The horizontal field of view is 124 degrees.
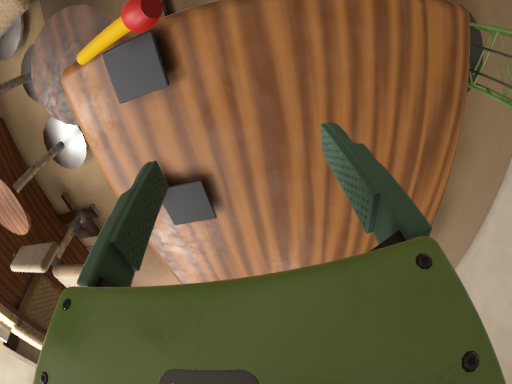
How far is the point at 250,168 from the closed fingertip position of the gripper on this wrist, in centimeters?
27.5

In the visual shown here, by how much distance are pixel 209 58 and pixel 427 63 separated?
1.230 feet

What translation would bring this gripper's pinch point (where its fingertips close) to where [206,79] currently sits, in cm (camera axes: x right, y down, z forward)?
(-6.3, -14.6, 17.6)

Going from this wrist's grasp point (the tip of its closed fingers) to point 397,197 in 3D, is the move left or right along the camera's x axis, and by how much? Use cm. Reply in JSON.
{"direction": "right", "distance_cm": 6.1}

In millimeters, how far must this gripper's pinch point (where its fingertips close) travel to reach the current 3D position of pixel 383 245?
102

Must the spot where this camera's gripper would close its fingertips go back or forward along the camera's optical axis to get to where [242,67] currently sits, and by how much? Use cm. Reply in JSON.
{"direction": "forward", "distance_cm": 16.8}

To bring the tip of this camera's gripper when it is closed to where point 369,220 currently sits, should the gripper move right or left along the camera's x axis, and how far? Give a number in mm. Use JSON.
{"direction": "right", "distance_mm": 56}

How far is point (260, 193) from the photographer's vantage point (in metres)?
0.454

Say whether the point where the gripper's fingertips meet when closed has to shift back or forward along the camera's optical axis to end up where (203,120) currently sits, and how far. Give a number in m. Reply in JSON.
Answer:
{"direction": "forward", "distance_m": 0.215}

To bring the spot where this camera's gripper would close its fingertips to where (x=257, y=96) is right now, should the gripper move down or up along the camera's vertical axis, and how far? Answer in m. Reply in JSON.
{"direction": "up", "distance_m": 0.124}

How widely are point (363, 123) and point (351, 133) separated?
29mm

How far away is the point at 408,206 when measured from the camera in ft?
0.225

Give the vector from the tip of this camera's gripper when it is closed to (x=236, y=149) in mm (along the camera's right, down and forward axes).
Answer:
(-22, -50, 250)

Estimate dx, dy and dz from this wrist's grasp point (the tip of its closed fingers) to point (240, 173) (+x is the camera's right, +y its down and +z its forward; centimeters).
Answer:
(-1.7, -1.1, 28.0)

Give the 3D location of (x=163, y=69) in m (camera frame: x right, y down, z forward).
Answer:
(-0.131, -0.173, 0.285)

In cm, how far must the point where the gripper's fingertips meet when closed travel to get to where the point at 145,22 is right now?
14.3

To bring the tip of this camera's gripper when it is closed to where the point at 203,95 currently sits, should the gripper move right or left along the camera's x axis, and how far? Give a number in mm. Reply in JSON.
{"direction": "left", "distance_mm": 70}

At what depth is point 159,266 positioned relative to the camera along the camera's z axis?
1823mm

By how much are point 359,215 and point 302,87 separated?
0.296 meters

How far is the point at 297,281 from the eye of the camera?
0.045 m
